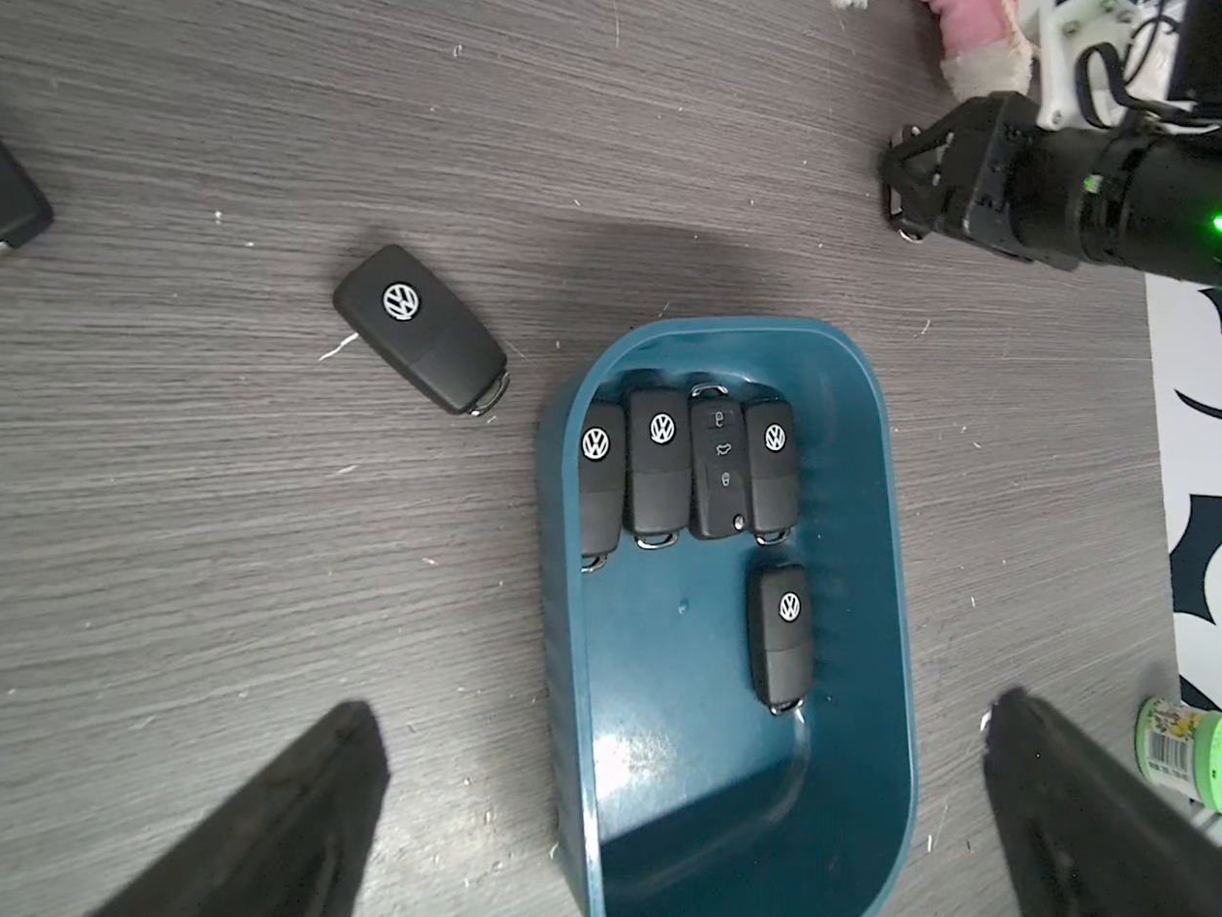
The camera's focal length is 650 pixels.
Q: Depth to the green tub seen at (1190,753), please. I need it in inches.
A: 20.4in
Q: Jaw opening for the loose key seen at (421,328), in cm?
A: 3.5cm
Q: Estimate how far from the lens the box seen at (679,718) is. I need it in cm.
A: 30.5cm
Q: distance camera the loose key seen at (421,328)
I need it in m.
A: 0.248m
